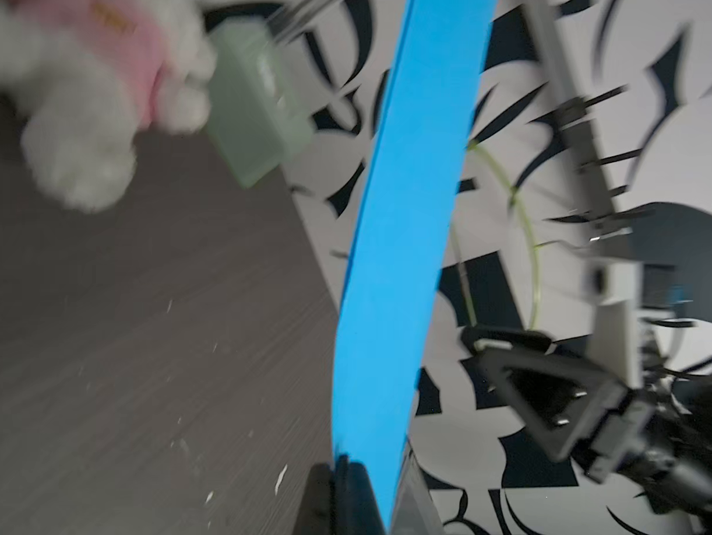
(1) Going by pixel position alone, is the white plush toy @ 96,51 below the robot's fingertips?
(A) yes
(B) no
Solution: (B)
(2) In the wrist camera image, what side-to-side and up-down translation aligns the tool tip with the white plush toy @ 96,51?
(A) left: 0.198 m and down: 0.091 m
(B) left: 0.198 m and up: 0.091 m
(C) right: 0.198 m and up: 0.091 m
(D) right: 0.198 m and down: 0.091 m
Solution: (B)
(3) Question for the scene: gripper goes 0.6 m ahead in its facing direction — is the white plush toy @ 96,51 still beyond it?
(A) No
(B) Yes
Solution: (A)
